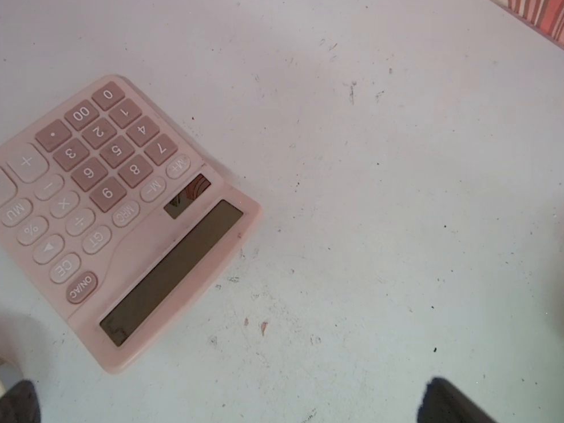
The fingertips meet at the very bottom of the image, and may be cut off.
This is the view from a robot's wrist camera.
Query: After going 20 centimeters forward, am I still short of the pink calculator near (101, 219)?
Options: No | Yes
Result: No
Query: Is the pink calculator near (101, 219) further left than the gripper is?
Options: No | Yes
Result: Yes
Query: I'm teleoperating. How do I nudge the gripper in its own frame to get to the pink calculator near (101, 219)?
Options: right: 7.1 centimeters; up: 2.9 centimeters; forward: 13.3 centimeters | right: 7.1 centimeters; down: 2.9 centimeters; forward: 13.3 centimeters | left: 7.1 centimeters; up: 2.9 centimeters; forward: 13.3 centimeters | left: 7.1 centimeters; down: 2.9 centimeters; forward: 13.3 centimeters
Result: left: 7.1 centimeters; down: 2.9 centimeters; forward: 13.3 centimeters
